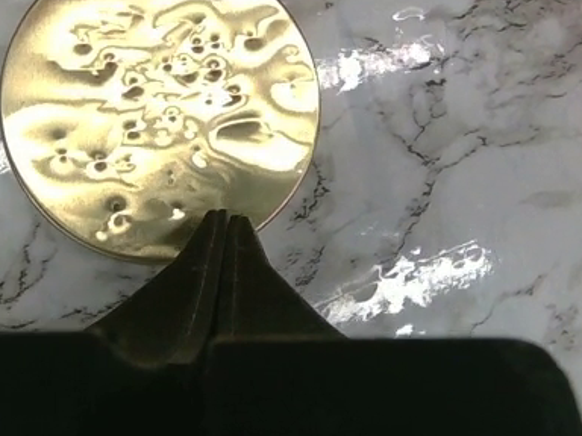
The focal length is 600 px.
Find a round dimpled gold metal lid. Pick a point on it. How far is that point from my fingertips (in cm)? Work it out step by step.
Where the fingertips would meet: at (231, 232), depth: about 14.9 cm
Round dimpled gold metal lid: at (159, 90), depth: about 15.5 cm
Ahead = object depth - fingertip depth = 15.5 - 14.9 = 0.6 cm
Right of the fingertips: about -1.9 cm
Down from the fingertips: about -3.6 cm
Distance = sqrt(ahead^2 + right^2 + down^2) = sqrt(0.6^2 + (-1.9)^2 + (-3.6)^2) = 4.1 cm
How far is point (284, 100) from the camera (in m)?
0.162
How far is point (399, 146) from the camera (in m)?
0.180
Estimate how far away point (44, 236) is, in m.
0.154
